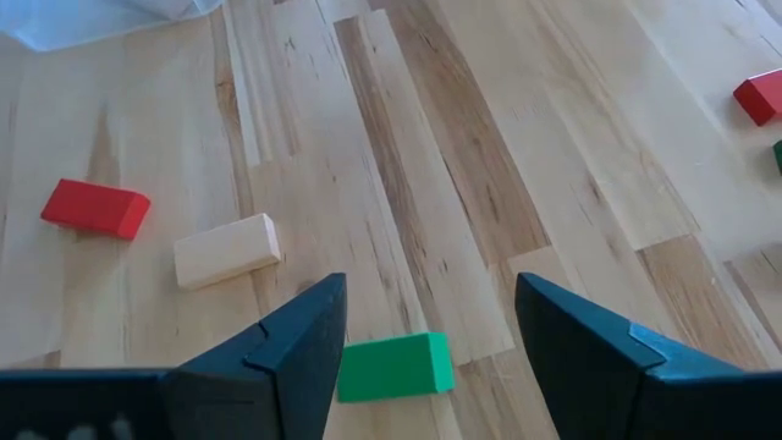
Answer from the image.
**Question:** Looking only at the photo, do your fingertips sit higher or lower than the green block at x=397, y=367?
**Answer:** Higher.

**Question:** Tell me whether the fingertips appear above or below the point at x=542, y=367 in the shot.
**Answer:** Above.

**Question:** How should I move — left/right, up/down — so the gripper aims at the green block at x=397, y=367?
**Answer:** Left 0.5 inches and down 3.5 inches.

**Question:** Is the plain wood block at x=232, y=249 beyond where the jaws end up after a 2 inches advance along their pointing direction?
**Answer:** Yes.

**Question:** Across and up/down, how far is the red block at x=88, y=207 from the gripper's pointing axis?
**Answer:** Left 8.6 inches and down 1.1 inches.

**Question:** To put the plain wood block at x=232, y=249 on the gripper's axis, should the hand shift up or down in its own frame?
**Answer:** Down.

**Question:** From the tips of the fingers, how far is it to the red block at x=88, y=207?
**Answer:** 10.6 inches.

